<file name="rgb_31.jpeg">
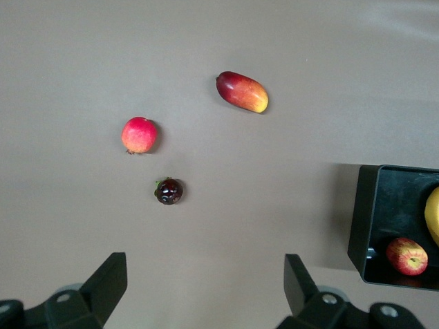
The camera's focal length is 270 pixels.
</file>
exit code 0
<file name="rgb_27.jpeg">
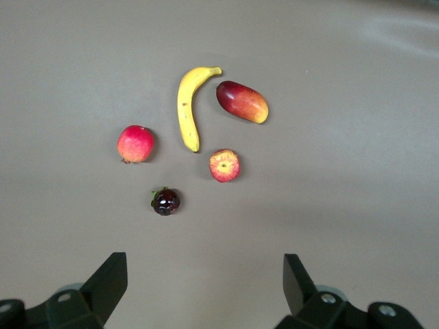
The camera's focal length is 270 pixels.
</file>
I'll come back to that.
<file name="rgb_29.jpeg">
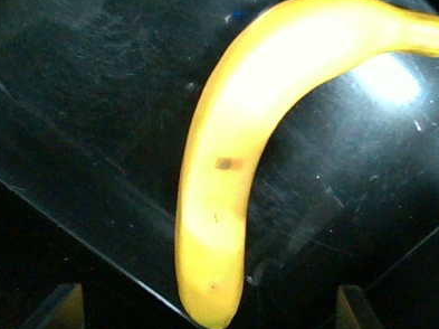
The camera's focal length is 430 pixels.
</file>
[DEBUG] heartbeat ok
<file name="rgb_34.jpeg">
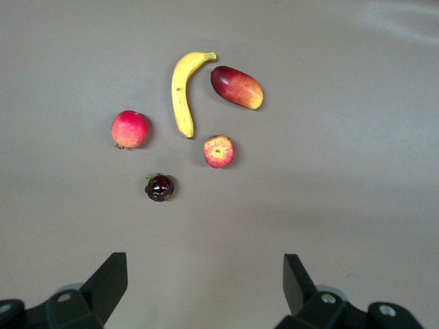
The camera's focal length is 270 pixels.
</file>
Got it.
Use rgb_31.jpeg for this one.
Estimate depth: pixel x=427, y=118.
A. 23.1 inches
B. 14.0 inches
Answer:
A
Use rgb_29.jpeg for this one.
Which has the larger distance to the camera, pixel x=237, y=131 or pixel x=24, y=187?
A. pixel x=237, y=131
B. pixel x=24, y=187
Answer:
B
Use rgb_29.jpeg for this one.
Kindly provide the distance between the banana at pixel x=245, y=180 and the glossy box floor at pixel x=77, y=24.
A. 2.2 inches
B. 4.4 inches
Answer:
B
